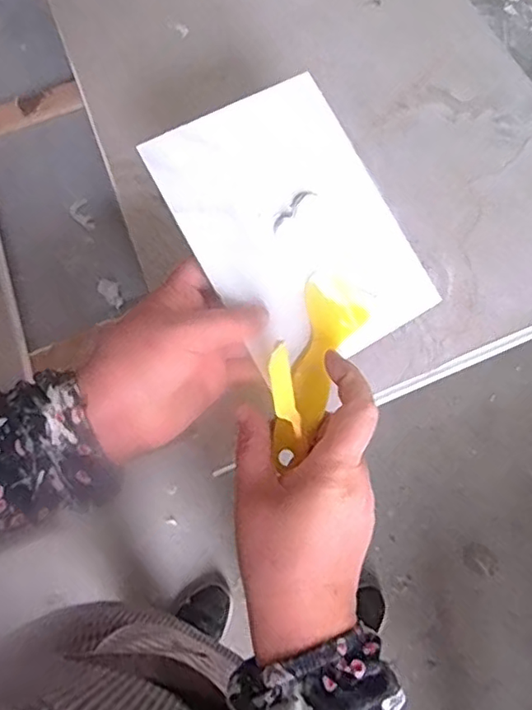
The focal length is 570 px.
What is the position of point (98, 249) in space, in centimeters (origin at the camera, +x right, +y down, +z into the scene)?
(-16.0, -10.2, 53.7)

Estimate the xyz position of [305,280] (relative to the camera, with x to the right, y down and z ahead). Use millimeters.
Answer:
(26, -51, 374)

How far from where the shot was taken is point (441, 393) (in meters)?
1.288

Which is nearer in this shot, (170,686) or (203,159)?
(203,159)

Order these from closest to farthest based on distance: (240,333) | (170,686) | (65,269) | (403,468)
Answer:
1. (240,333)
2. (170,686)
3. (65,269)
4. (403,468)

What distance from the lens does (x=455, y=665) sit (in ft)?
3.937

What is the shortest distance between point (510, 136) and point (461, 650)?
1055 mm

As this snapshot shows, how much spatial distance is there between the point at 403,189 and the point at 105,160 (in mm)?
287

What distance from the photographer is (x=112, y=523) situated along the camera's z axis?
131.6cm

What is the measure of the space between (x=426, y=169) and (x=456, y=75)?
0.404 feet

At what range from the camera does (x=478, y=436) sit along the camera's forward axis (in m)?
1.295

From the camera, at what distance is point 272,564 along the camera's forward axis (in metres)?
0.310

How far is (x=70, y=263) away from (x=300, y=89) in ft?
0.924

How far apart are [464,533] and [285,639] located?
3.509 feet

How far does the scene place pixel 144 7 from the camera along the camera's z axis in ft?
1.890

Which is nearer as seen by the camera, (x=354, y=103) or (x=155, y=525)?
(x=354, y=103)

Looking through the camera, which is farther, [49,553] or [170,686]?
[49,553]

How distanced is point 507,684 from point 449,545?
260mm

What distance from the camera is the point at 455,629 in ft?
4.011

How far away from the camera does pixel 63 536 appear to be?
1.290 meters

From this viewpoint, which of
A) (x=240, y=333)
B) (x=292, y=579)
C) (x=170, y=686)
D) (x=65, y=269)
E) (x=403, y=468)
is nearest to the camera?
(x=292, y=579)

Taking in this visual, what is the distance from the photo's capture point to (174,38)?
0.568m

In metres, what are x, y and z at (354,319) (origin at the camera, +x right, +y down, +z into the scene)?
(0.058, -0.025, 0.374)
